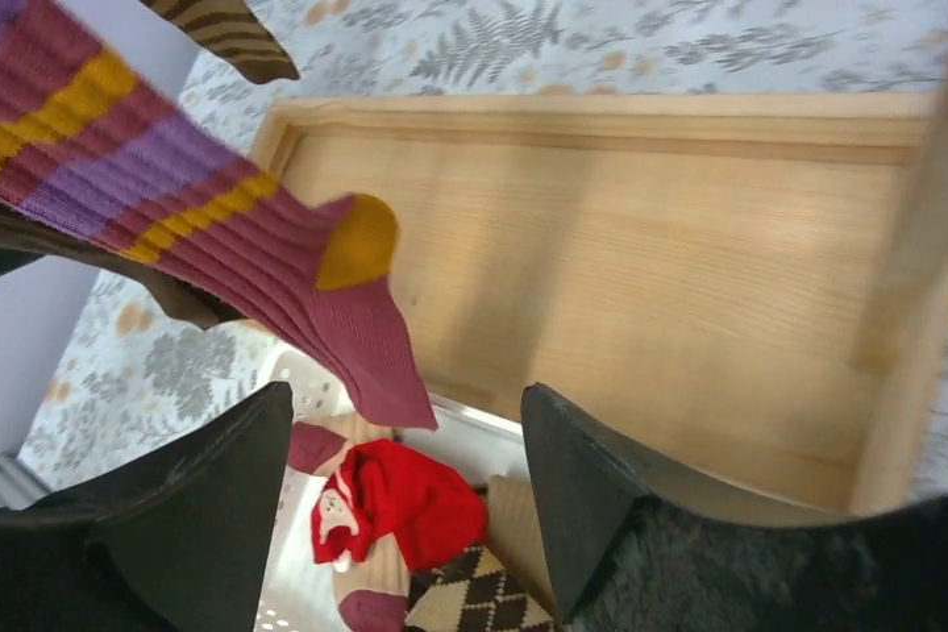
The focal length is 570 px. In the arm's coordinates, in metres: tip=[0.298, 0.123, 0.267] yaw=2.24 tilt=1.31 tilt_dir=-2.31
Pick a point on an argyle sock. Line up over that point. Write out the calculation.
Argyle sock: pixel (478, 593)
Where the gripper would land: (629, 486)
Gap right in the image ≈ -0.081 m
Gap up in the image ≈ -0.060 m
Image right, in the arm's axes = (cos(yaw), sin(yaw)) = (cos(2.24), sin(2.24)) = (-0.620, 0.784)
Image up, in the arm's axes = (-sin(yaw), cos(yaw)) = (-0.784, -0.620)
Move = gap right · image right + gap up · image up = -0.081 · (-0.620, 0.784) + (-0.060) · (-0.784, -0.620) = (0.097, -0.026) m
Target = tip + move = (0.298, 0.123) + (0.097, -0.026) = (0.395, 0.097) m
Length of the move = √(0.097² + (-0.026)²) = 0.100 m
Lined up before moving (within 0.02 m)? 0.100 ≥ 0.02, so no
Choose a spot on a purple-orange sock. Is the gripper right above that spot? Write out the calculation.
Purple-orange sock: pixel (241, 250)
Where the gripper would land: (629, 486)
Gap right in the image ≈ -0.069 m
Gap up in the image ≈ 0.062 m
Image right, in the arm's axes = (cos(yaw), sin(yaw)) = (cos(2.24), sin(2.24)) = (-0.620, 0.784)
Image up, in the arm's axes = (-sin(yaw), cos(yaw)) = (-0.784, -0.620)
Move = gap right · image right + gap up · image up = -0.069 · (-0.620, 0.784) + 0.062 · (-0.784, -0.620) = (-0.006, -0.093) m
Target = tip + move = (0.298, 0.123) + (-0.006, -0.093) = (0.292, 0.030) m
Length of the move = √((-0.006)² + (-0.093)²) = 0.093 m
Lined up (within 0.02 m)? 0.093 ≥ 0.02, so no
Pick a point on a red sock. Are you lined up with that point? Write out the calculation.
Red sock: pixel (393, 507)
Where the gripper would land: (629, 486)
Gap right in the image ≈ -0.151 m
Gap up in the image ≈ -0.008 m
Image right, in the arm's axes = (cos(yaw), sin(yaw)) = (cos(2.24), sin(2.24)) = (-0.620, 0.784)
Image up, in the arm's axes = (-sin(yaw), cos(yaw)) = (-0.784, -0.620)
Move = gap right · image right + gap up · image up = -0.151 · (-0.620, 0.784) + (-0.008) · (-0.784, -0.620) = (0.100, -0.113) m
Target = tip + move = (0.298, 0.123) + (0.100, -0.113) = (0.398, 0.010) m
Length of the move = √(0.100² + (-0.113)²) = 0.151 m
Lined up (within 0.02 m)? 0.151 ≥ 0.02, so no
